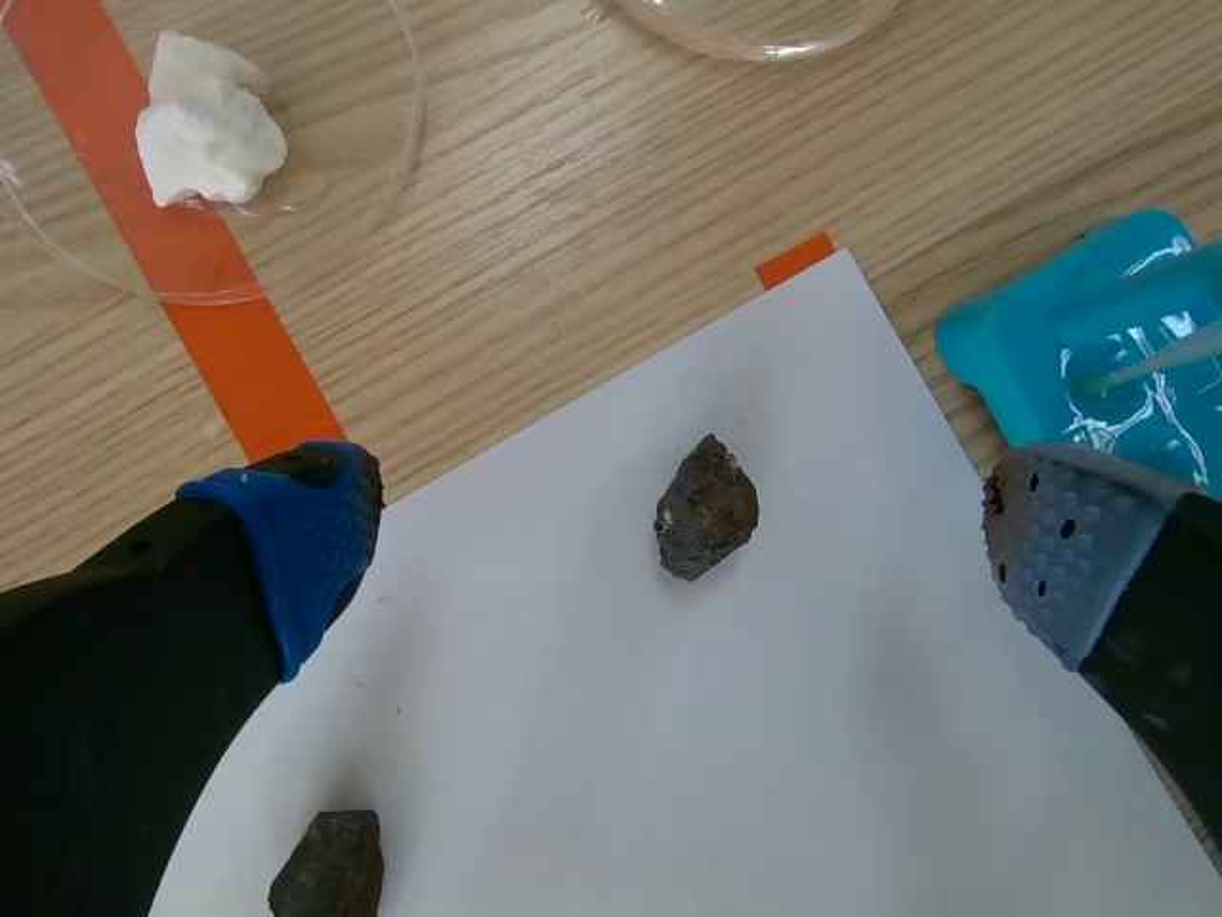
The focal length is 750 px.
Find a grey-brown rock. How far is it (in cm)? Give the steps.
Pixel: (327, 866)
Edge pixels: (285, 863), (382, 863)
Size in the image = 382 - 285 = 97 px
Physical size ≈ 1.9 cm
Depth = focal length · physical size / size in the image = 750 · 1.9 / 97 = 14.7 cm
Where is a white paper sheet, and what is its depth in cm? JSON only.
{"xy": [631, 765], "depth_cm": 15.9}
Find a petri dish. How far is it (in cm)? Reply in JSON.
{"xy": [371, 172], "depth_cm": 16.4}
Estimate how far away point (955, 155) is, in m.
0.177
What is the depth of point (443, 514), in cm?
15.9
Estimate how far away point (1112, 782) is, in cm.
16.8
